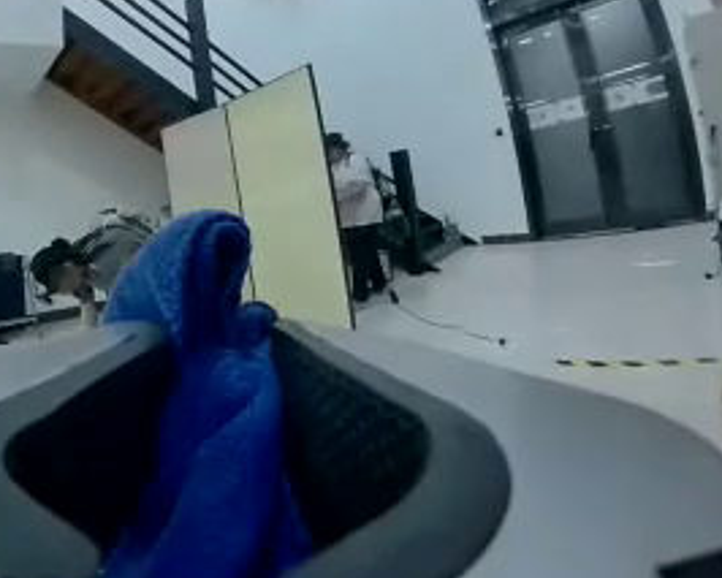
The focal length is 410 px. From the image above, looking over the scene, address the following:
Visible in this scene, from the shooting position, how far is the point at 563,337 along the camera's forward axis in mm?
2558

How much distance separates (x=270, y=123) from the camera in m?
2.404

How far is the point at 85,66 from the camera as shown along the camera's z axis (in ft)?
9.497

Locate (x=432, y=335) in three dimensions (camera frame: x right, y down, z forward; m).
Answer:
(0.473, 0.309, 2.943)

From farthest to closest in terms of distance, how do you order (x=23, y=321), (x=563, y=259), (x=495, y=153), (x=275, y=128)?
(x=495, y=153) → (x=563, y=259) → (x=23, y=321) → (x=275, y=128)

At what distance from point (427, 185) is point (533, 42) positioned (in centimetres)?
217.1

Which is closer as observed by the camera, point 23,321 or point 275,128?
point 275,128

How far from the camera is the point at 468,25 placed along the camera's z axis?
4362mm

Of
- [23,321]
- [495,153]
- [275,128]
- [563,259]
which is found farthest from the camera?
[495,153]

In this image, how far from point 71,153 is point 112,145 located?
1.658 ft

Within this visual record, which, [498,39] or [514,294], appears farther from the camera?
[498,39]

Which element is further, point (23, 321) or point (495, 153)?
point (495, 153)

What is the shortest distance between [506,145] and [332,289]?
10.947ft

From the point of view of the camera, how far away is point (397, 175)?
4.159 m

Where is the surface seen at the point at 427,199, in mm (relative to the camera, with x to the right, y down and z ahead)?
(887, -1115, 5450)

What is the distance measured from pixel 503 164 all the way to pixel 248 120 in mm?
3400

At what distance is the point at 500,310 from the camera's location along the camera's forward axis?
10.357ft

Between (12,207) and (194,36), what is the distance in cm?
257.0

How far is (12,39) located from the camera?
1.835m

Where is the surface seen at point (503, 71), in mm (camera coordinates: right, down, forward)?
(1798, -2344, 4430)

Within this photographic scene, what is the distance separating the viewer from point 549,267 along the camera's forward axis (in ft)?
12.807

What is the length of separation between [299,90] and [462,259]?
3093 mm

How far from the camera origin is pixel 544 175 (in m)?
4.708
